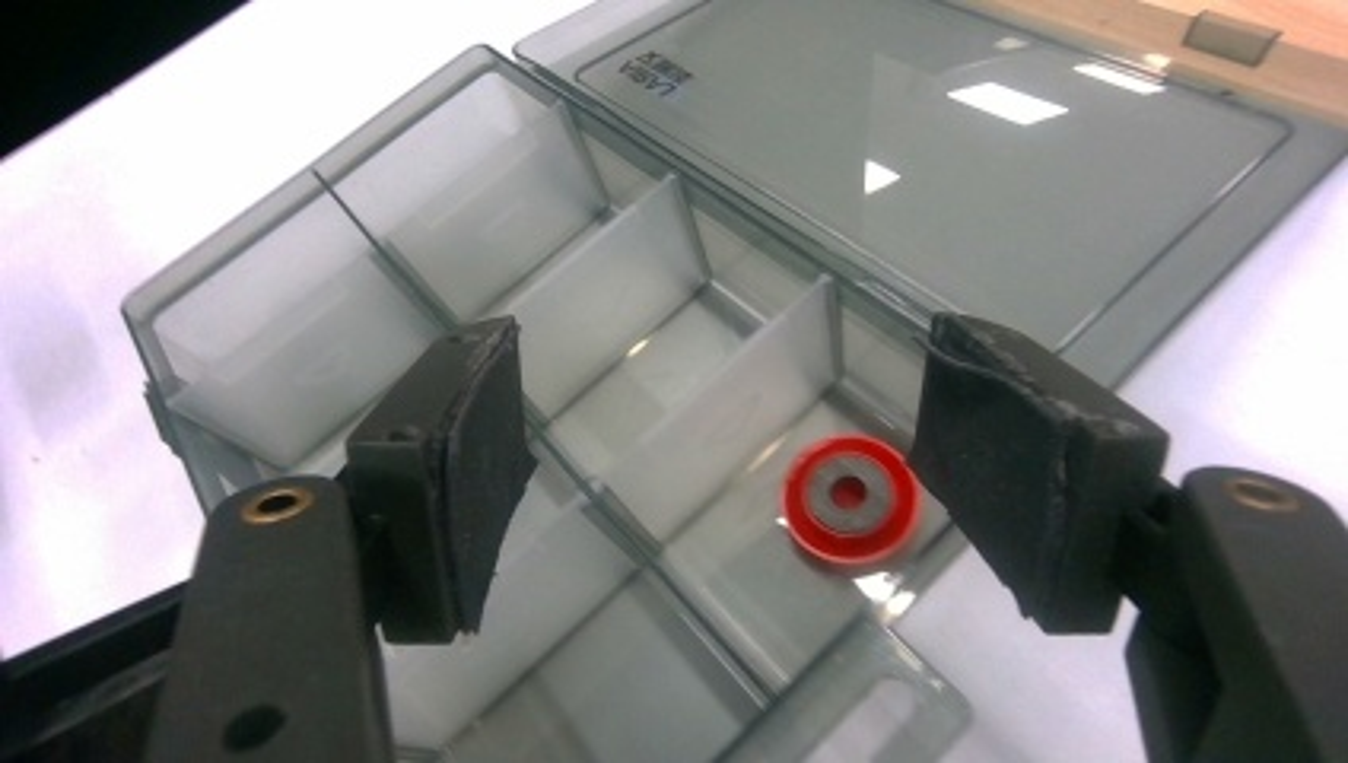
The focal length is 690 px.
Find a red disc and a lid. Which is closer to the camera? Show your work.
Red disc: at (850, 500), depth: about 15.1 cm
Lid: at (1012, 173), depth: about 19.0 cm
Depths: 15.1 < 19.0
Answer: red disc
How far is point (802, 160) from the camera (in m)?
0.21
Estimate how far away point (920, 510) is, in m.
0.15
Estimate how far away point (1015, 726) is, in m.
0.13
